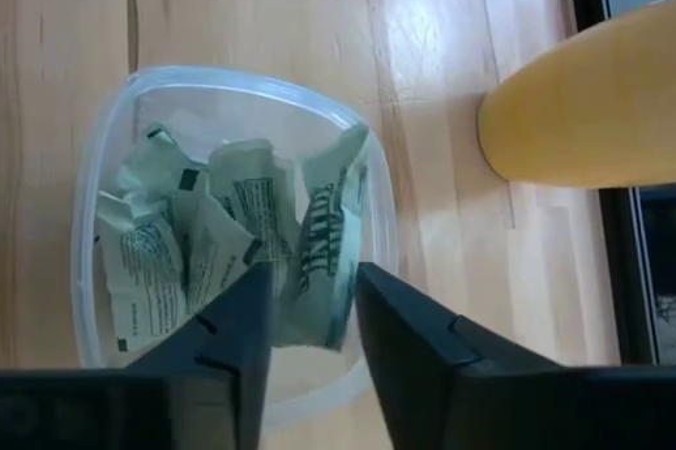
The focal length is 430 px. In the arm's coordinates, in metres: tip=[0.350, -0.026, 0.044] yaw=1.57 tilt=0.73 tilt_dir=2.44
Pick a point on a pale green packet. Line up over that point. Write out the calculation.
Pale green packet: pixel (316, 299)
Where the gripper would land: (325, 285)
Error right in the picture ~ -0.003 m
Error up in the picture ~ -0.003 m
Picture right, in the arm's axes = (cos(yaw), sin(yaw)) = (cos(1.57), sin(1.57)) = (0.001, 1.000)
Picture up, in the arm's axes = (-sin(yaw), cos(yaw)) = (-1.000, 0.001)
Move = error right * picture right + error up * picture up = -0.003 * (0.001, 1.000) + (-0.003) * (-1.000, 0.001) = (0.003, -0.003) m
Target = tip + move = (0.350, -0.026) + (0.003, -0.003) = (0.353, -0.029) m
Distance to move = sqrt(0.003**2 + (-0.003)**2) = 0.004 m
Already lined up (within 0.02 m)? 0.004 < 0.02, so yes
